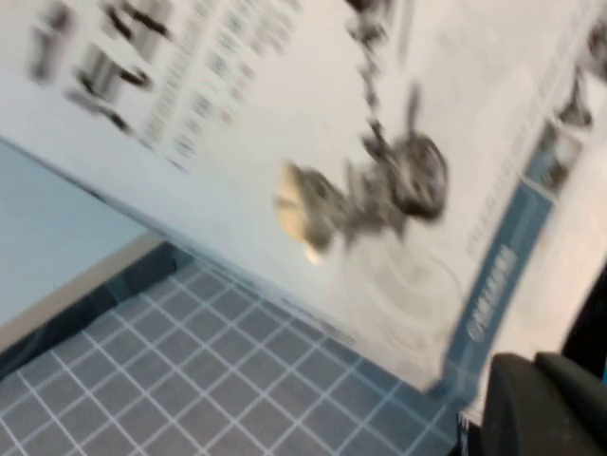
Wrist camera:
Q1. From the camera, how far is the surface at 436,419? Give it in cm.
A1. 51.9 cm

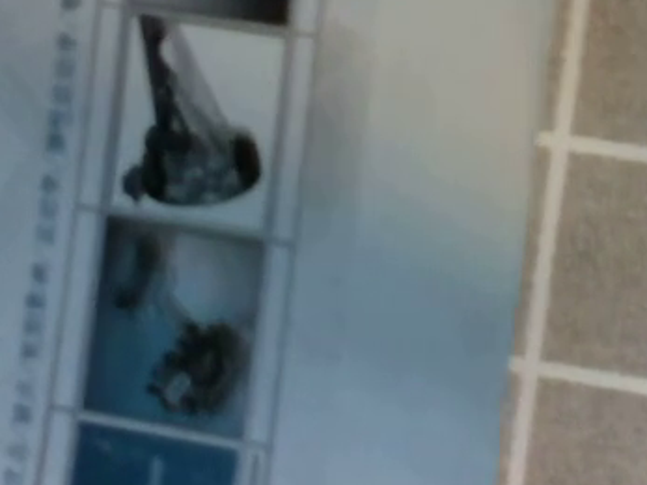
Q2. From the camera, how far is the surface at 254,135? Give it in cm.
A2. 14.1 cm

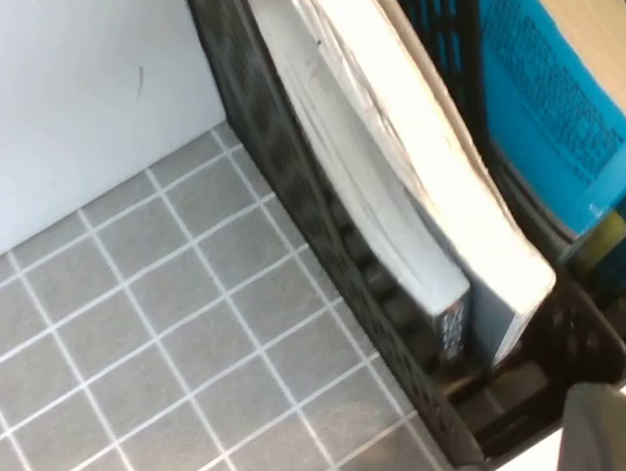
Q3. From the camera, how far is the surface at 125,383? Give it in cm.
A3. 47.4 cm

